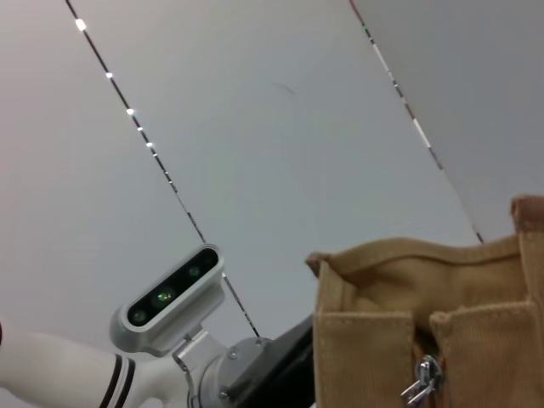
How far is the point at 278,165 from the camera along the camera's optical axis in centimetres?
82.4

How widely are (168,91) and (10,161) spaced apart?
24.7 centimetres

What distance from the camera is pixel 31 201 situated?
2.427ft

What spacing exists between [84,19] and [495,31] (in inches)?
22.68

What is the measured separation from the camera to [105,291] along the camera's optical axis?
75.2 cm

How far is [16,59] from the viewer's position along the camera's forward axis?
2.462ft

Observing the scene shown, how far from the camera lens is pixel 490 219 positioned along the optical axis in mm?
837

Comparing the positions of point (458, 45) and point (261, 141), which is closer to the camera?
point (458, 45)

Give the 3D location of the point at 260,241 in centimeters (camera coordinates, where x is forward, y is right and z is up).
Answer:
(81.0, -2.7, -5.8)

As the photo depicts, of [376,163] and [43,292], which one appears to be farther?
[376,163]

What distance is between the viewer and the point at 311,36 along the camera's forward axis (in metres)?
0.852

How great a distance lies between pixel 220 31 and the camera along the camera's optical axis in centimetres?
82.0

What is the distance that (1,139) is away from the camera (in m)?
0.738

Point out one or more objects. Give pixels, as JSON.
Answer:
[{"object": "bag", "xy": [382, 340]}]

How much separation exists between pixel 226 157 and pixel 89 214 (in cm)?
21.9

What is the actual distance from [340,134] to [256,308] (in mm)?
314

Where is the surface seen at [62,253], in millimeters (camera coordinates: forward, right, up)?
(743, -308, -69)
